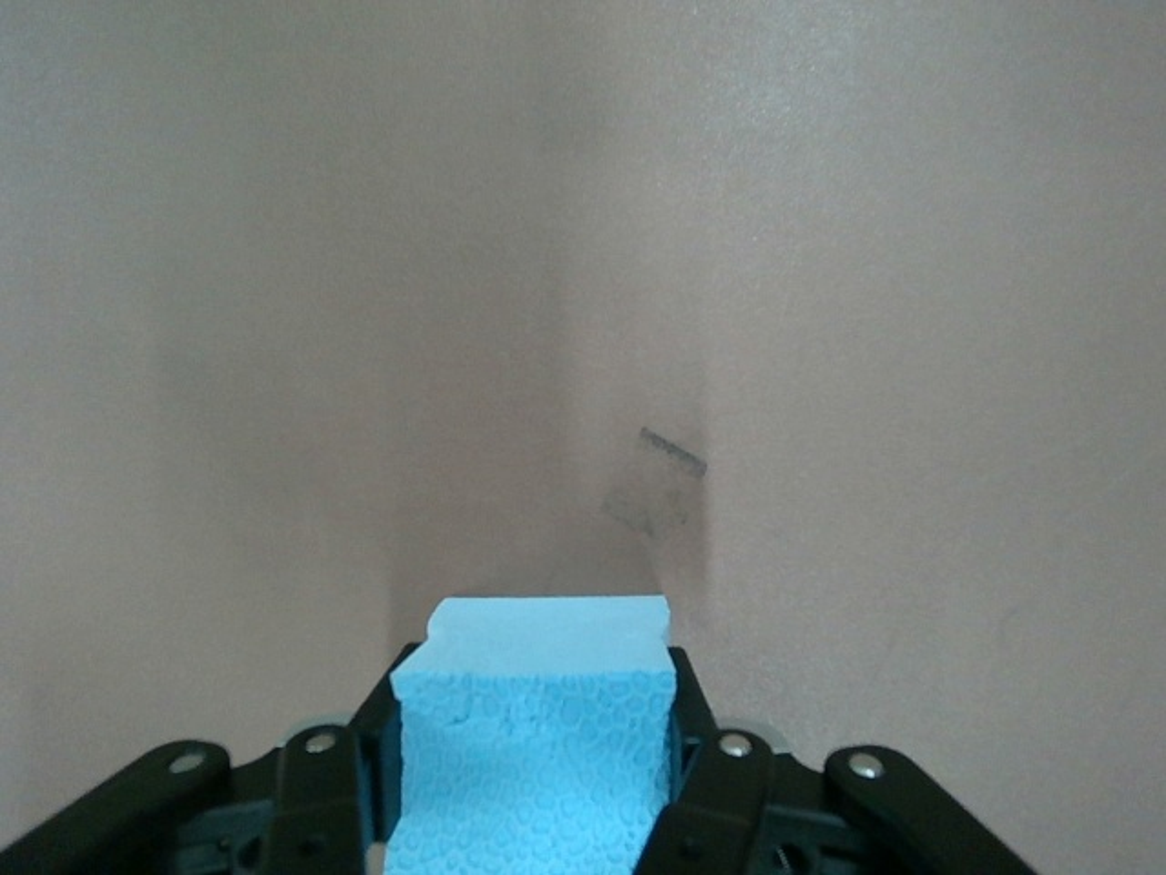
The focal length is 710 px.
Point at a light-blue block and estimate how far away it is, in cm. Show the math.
Position in the image: (536, 700)
Edges: (403, 735), (665, 735)
Size in the image = 665 - 403 = 262 px
Actual size ≈ 4.8 cm
Depth = focal length × actual size / size in the image = 710 × 4.8 / 262 = 13.0 cm
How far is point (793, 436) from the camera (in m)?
0.184
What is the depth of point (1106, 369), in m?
0.181
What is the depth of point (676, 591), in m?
0.185
